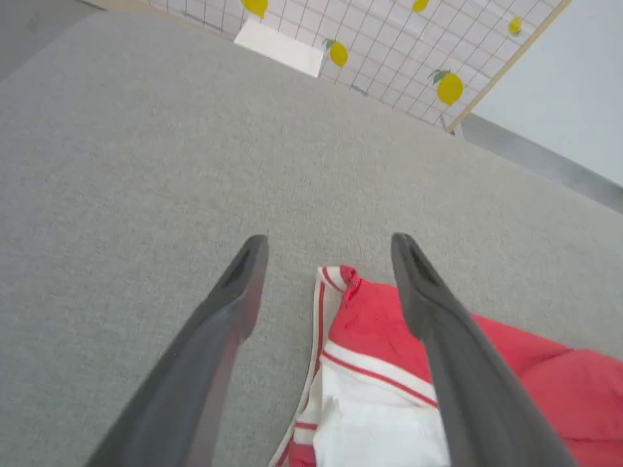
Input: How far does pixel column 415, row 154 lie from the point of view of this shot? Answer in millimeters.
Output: The depth is 402 millimeters.
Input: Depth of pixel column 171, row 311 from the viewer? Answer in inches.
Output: Pixel column 171, row 311 sits about 9 inches away.
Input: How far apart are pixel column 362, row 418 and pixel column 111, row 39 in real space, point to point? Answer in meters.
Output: approx 0.45 meters
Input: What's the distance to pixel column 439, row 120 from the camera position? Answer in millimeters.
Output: The camera is 981 millimeters from pixel column 439, row 120.
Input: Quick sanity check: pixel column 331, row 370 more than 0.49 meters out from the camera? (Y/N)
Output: N
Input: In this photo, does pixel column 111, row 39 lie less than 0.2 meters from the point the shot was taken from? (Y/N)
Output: N
